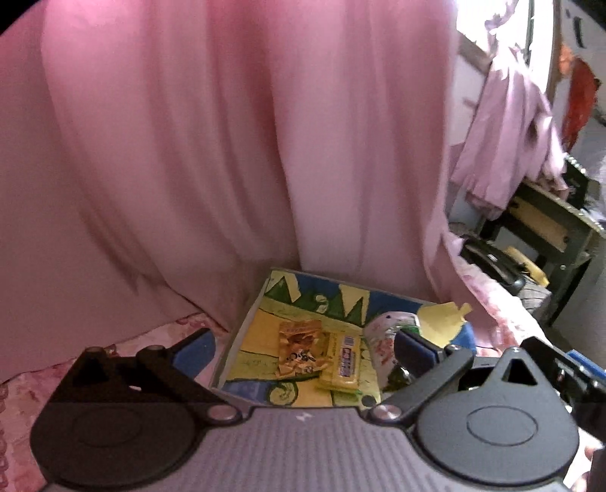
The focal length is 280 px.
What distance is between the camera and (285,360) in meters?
0.346

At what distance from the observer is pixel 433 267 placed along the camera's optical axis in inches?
18.36

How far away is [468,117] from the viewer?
564mm

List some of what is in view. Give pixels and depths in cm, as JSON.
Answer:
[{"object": "pink curtain", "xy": [227, 151], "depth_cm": 35.5}, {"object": "yellow bar packet", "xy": [341, 360], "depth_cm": 35.0}, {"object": "orange snack packet", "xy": [299, 348], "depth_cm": 36.0}, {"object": "box", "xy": [245, 327], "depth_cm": 37.4}, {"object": "green-and-white vegetable packet", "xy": [383, 333], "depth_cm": 38.2}]

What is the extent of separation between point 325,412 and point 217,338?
1.061ft

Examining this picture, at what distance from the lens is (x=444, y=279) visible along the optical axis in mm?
462

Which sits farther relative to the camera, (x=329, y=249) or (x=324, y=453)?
(x=329, y=249)

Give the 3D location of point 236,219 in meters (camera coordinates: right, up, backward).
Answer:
(-0.104, 0.067, -0.411)

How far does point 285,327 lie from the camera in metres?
0.401

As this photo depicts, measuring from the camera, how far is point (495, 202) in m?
0.604

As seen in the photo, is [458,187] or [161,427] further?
[458,187]

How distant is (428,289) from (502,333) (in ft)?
0.544

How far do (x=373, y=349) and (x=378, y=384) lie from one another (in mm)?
55

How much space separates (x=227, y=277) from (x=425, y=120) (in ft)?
1.258

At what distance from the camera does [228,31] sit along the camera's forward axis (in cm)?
26.5

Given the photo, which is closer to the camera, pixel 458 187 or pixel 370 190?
pixel 370 190

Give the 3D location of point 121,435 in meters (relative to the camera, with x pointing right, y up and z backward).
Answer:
(-0.041, -0.038, -0.044)

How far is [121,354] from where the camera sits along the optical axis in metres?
0.281
